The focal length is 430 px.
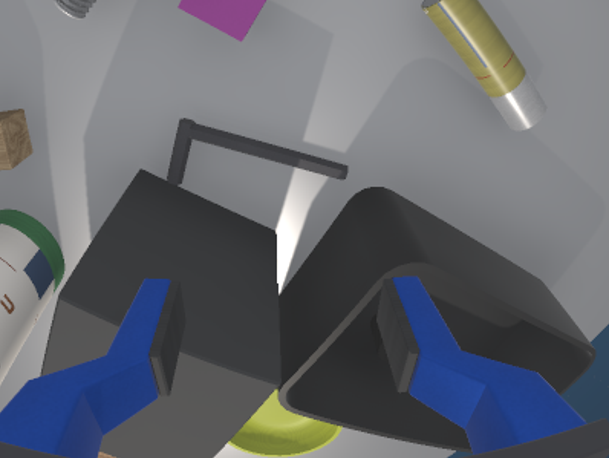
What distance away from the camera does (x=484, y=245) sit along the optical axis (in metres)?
0.221

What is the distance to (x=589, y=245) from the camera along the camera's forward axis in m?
0.232

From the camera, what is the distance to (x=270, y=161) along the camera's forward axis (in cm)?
18.9

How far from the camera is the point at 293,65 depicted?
0.168 metres

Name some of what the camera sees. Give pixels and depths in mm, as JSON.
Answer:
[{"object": "battery", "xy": [485, 52], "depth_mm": 151}, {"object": "bin", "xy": [357, 271], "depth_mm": 164}, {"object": "hex key", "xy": [247, 147], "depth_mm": 179}, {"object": "box", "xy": [216, 308], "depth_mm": 140}]

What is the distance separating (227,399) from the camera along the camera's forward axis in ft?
0.424

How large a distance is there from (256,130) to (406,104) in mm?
67

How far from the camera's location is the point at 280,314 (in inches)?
8.38

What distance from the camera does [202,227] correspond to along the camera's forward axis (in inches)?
6.89

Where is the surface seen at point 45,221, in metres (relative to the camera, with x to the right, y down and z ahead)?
(-0.133, -0.001, 0.196)

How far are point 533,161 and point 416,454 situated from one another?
0.261 meters

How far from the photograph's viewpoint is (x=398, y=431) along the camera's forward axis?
0.675ft

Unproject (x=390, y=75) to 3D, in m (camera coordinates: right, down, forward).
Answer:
(0.037, -0.064, 0.173)
